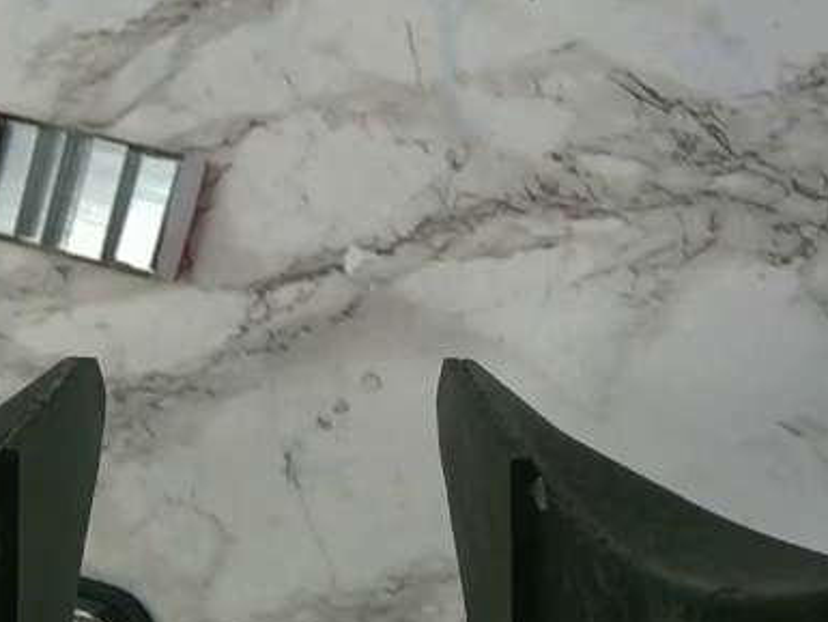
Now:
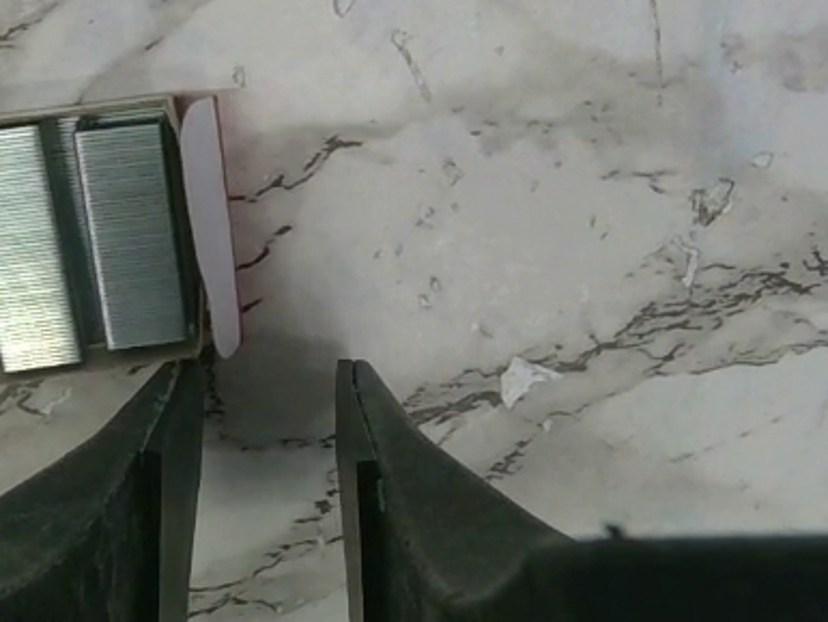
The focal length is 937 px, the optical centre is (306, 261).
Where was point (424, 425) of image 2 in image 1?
[301, 282]
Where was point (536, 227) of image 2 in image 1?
[359, 169]
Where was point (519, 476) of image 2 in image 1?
[358, 321]
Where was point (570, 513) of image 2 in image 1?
[391, 347]
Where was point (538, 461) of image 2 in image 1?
[369, 311]
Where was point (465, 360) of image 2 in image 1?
[323, 243]
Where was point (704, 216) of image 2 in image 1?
[455, 166]
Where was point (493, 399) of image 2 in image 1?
[340, 268]
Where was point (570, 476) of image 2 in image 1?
[390, 323]
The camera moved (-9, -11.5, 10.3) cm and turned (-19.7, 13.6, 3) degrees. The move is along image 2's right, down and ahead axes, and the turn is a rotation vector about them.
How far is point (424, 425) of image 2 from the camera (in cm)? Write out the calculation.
Same point in image 1: (301, 282)
Lens distortion: small
With the camera's turn undone = (301, 282) rotated by (19.7, -13.6, -3) degrees = (57, -51)
Parallax in y = -51 - 425 = -476 px
Pixels from centre = -51 - 261 = -312 px
Depth = (focal length · move down - pixels from centre · move ahead) / parallax = (937 · (-11.5) - (-312) · 10.3) / (-476) = (-10775.5 - (-3213.6)) / (-476) = -7561.9 / (-476) = 15.9 cm
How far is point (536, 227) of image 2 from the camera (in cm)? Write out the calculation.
Same point in image 1: (359, 169)
Lens distortion: small
With the camera's turn undone = (359, 169) rotated by (19.7, -13.6, -3) degrees = (111, -185)
Parallax in x = 111 - 536 = -425 px
Pixels from centre = 111 - 306 = -195 px
Depth = (focal length · move right - pixels from centre · move ahead) / parallax = (937 · (-9) - (-195) · 10.3) / (-425) = (-8433 - (-2008.5)) / (-425) = -6424.5 / (-425) = 15.1 cm
